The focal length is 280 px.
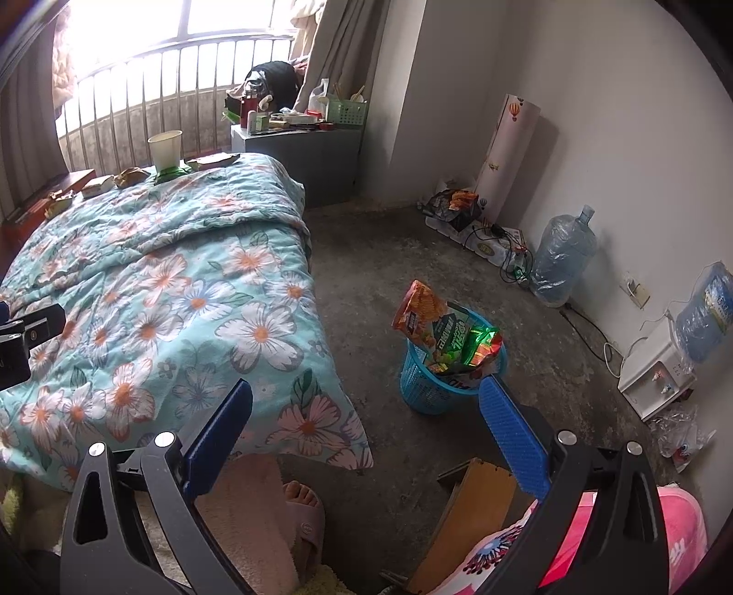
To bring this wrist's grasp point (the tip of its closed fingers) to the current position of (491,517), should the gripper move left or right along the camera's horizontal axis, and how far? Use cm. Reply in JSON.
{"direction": "right", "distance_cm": 25.4}

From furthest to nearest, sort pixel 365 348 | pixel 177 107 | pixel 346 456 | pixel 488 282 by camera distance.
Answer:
pixel 177 107
pixel 488 282
pixel 365 348
pixel 346 456

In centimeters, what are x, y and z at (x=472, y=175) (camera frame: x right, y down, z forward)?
(67.6, -78.3, 152.2)

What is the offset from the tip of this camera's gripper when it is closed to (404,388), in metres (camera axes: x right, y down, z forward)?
(0.109, 0.191, 0.585)

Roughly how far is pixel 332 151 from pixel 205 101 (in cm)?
148.5

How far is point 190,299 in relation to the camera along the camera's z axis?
24.2cm

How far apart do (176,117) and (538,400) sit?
2.876 meters

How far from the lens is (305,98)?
45.62 inches

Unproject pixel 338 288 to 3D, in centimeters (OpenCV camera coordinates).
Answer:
(-8.7, -5.0, 100.4)

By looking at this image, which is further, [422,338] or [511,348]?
[511,348]

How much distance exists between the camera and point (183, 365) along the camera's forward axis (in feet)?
0.620

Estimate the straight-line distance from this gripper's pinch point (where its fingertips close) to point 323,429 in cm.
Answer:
11.8

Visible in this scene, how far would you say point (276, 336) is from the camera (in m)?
0.230

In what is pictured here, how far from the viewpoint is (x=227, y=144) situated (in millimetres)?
1957

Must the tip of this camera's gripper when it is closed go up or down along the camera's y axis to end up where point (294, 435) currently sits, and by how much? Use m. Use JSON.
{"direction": "down", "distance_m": 0.073}

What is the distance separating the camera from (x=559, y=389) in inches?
32.12

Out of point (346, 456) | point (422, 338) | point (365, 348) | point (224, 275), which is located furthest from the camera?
point (365, 348)

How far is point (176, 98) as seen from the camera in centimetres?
140.5

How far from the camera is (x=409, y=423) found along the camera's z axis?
69.3 centimetres

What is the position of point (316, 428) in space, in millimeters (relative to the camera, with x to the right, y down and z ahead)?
(-39, 105, 217)

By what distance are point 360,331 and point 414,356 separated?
32.1 centimetres

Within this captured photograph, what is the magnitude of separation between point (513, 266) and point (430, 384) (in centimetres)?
92.0

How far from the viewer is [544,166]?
112.1 cm

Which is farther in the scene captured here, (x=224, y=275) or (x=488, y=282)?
(x=488, y=282)

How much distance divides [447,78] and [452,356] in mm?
1304

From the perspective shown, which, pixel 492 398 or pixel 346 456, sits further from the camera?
pixel 346 456

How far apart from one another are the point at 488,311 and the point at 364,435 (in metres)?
0.941
